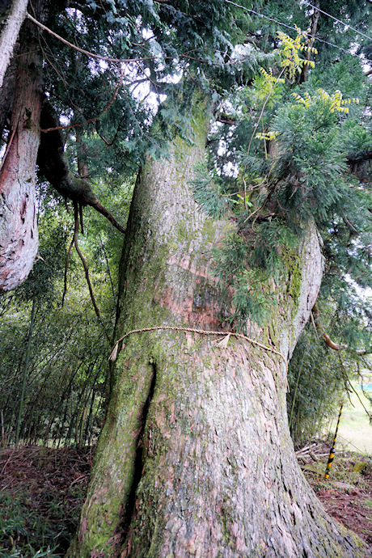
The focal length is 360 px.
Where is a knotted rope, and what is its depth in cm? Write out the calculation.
Location: (194, 331)
Endpoints: (118, 339), (285, 357)
Size in pixels = sqrt((285 - 118)^2 + (357 - 339)^2) = 168 px
Physical size: about 226.5 cm
Depth = focal length * physical size / size in pixels = 360 * 226.5 / 168 = 485.4 cm
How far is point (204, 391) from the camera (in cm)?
419.9
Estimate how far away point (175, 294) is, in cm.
500.6
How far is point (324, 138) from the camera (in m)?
3.834
